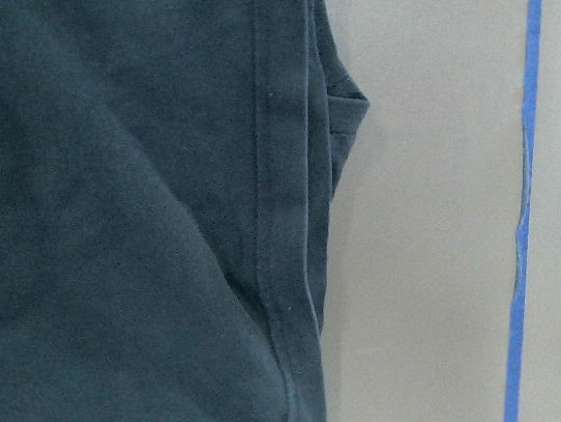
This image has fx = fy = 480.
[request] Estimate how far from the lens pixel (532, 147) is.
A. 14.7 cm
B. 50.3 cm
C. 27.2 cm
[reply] C.
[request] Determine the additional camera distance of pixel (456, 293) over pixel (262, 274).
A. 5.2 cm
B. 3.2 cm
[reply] A.
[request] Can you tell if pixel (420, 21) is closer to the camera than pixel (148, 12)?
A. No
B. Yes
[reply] A.
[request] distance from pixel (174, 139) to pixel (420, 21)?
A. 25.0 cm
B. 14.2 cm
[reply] B.
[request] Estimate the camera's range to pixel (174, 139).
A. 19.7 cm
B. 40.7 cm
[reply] A.
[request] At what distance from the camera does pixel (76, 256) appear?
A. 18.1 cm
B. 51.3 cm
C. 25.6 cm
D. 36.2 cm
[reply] A.
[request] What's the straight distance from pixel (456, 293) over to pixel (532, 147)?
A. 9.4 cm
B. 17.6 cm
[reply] A.
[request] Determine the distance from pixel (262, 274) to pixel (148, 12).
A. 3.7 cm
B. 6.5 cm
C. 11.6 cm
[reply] C.
